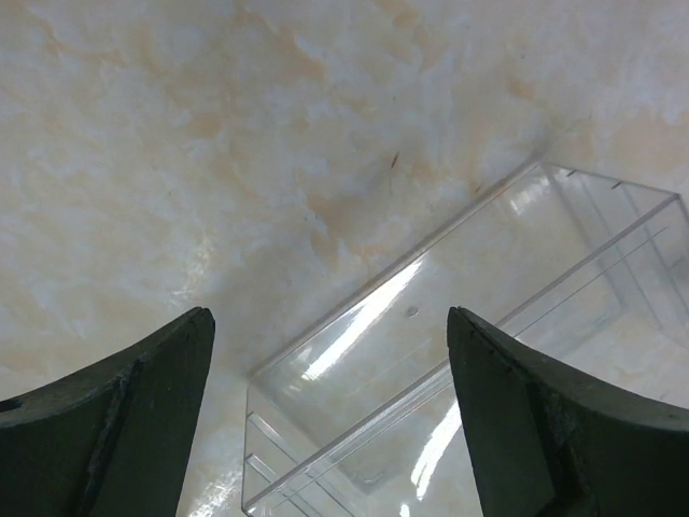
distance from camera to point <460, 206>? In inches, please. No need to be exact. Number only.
11
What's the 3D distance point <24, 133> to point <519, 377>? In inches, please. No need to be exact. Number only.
10
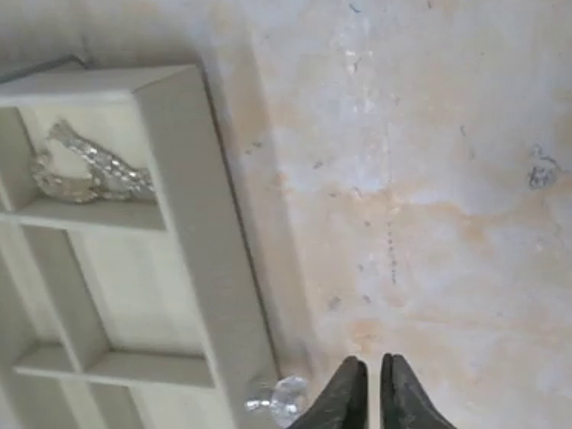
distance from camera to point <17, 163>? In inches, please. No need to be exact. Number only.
11
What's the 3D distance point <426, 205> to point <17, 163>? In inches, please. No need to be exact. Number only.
6
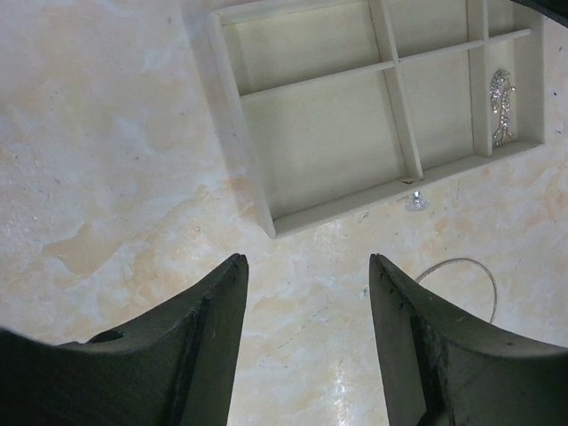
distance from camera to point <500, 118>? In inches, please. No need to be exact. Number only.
12
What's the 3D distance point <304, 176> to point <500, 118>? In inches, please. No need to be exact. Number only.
7
